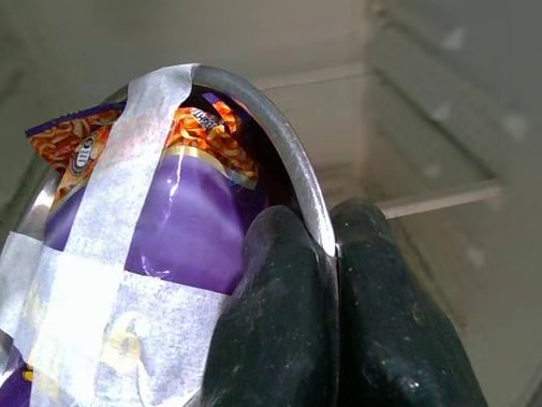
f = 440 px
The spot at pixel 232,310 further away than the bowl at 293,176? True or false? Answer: False.
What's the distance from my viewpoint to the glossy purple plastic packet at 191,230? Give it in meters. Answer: About 0.112 m.
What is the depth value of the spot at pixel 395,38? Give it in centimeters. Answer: About 42.3 cm.
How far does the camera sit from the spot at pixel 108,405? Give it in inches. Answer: About 4.2 in.
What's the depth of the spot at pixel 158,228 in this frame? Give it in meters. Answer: About 0.109 m.
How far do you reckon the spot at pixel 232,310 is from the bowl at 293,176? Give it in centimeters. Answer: About 4.2 cm.
